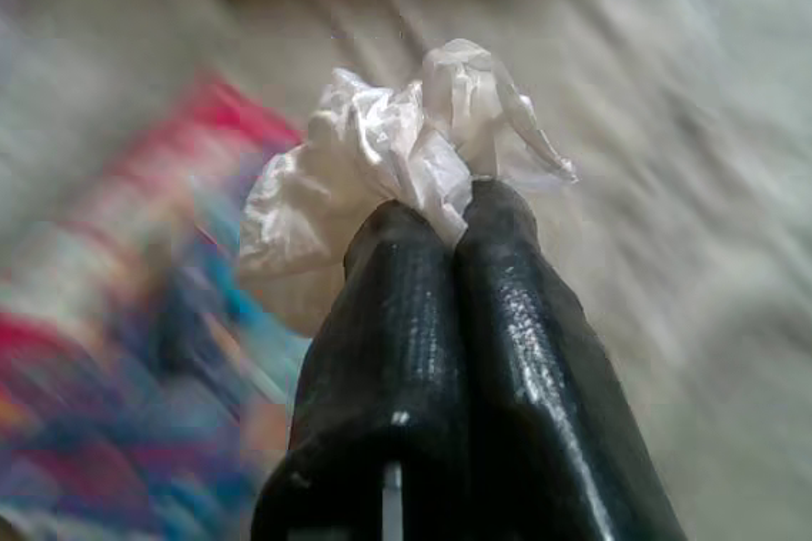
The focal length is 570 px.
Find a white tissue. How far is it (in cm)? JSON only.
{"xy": [357, 154], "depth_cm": 9.6}
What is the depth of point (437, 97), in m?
0.102
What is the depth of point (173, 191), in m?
0.258
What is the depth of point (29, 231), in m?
0.248
